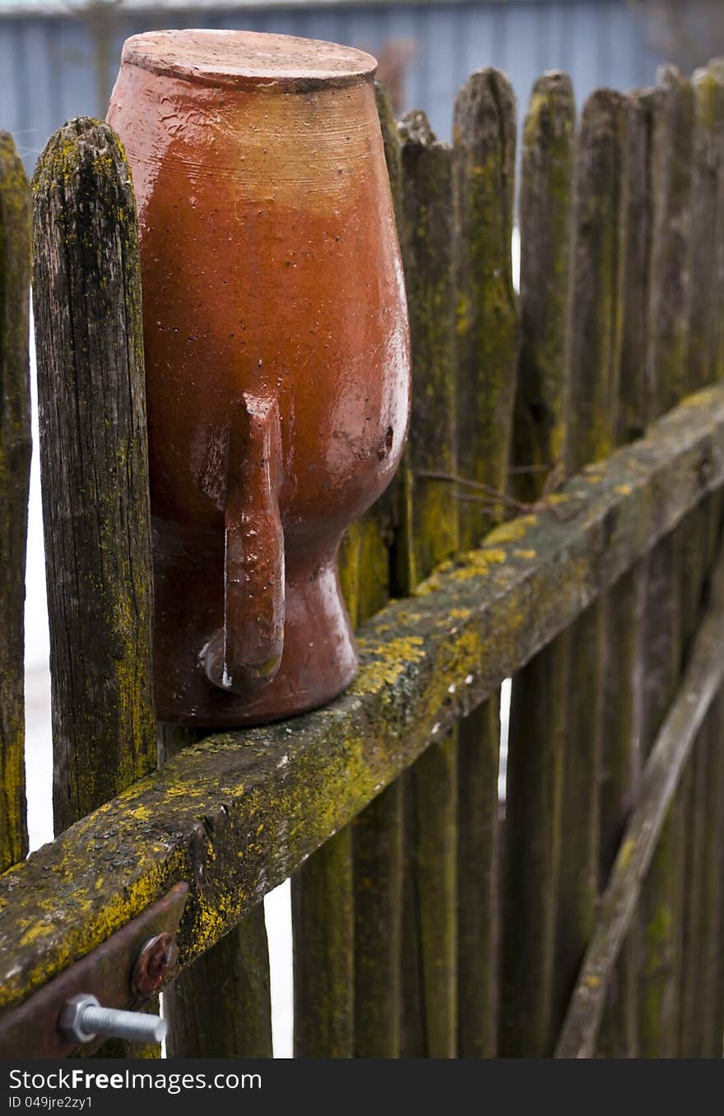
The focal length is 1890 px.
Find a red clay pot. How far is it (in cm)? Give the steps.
Position in the image: (259, 355)
Opposite edges: (259, 37), (259, 718)
Span in pixels = 718 - 37 = 681 px
Actual span ~ 25.6 cm
Depth = focal length * actual span / span in pixels = 1890 * 25.6 / 681 = 71.0 cm
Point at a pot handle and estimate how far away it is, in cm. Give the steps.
Position in the image: (252, 553)
Opposite edges: (245, 692), (258, 397)
Span in pixels = sqrt((258 - 245)**2 + (692 - 397)**2) = 295 px
Actual span ~ 11.1 cm
Depth = focal length * actual span / span in pixels = 1890 * 11.1 / 295 = 71.1 cm
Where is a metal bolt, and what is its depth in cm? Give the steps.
Position in the image: (108, 1022)
Opposite edges: (61, 1015), (165, 1030)
Span in pixels = sqrt((165 - 61)**2 + (1030 - 1015)**2) = 105 px
Actual span ~ 3.6 cm
Depth = focal length * actual span / span in pixels = 1890 * 3.6 / 105 = 64.8 cm
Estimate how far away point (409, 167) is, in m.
0.91
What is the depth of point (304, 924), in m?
0.89
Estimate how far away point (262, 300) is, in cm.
69.6
